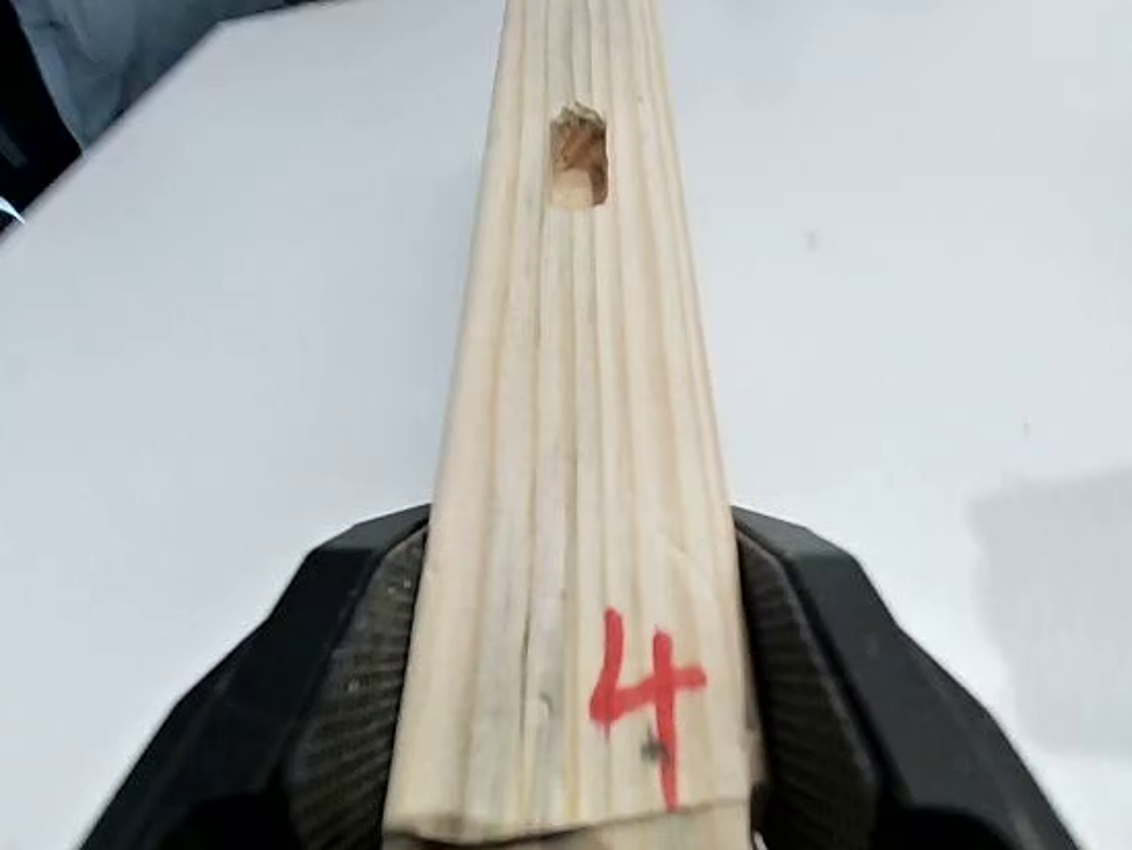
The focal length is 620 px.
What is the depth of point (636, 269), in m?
0.103
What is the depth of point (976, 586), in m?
0.105
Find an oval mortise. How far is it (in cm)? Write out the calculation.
Location: (578, 137)
Edge pixels: (553, 156), (607, 156)
Size in the image = 607 - 553 = 54 px
Actual size ≈ 1.0 cm
Depth = focal length · actual size / size in the image = 620 · 1.0 / 54 = 11.5 cm
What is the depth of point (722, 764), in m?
0.064
